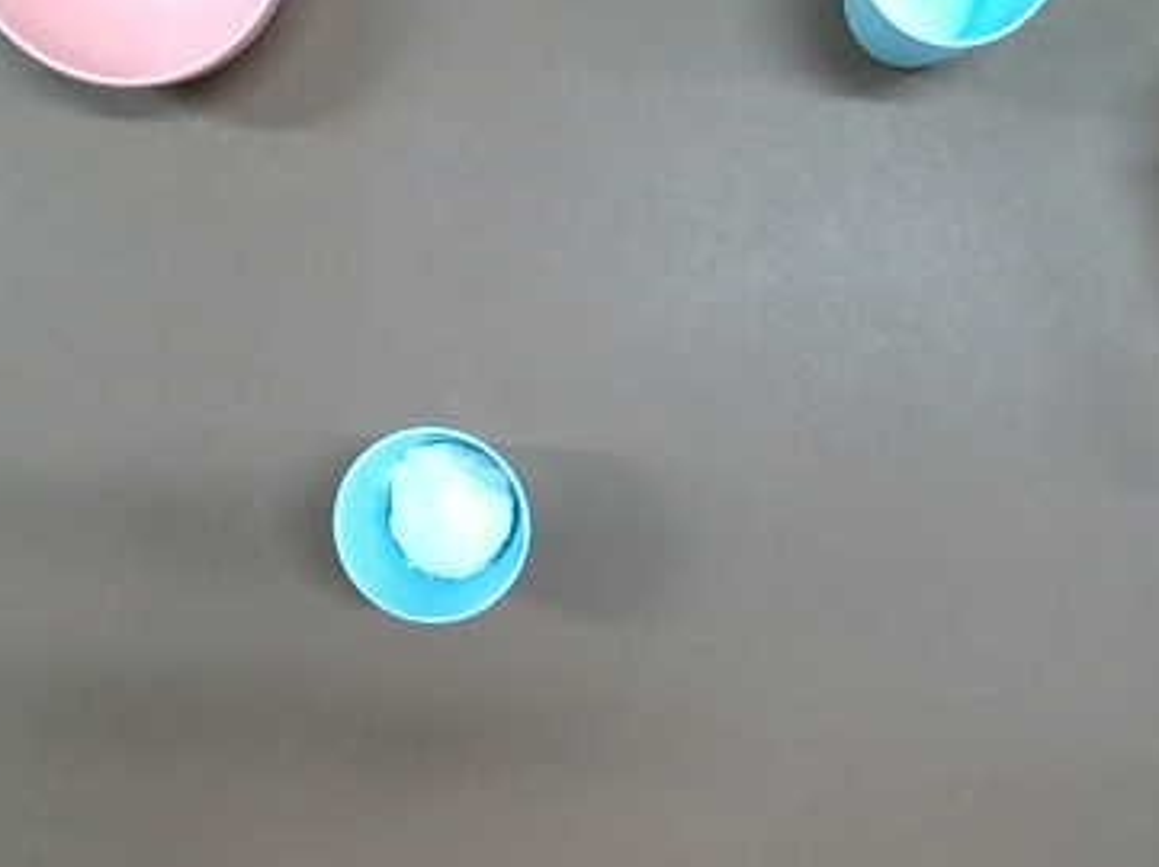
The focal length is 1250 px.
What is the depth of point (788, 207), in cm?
53.7
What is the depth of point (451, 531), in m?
0.541
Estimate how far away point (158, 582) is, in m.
0.572
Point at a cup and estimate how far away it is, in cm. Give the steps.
Position in the image: (380, 569)
Opposite edges: (335, 525), (528, 525)
Size in pixels = 528 - 335 = 193 px
Actual size ≈ 8.3 cm
Distance = focal length × actual size / size in pixels = 1250 × 8.3 / 193 = 53.8 cm
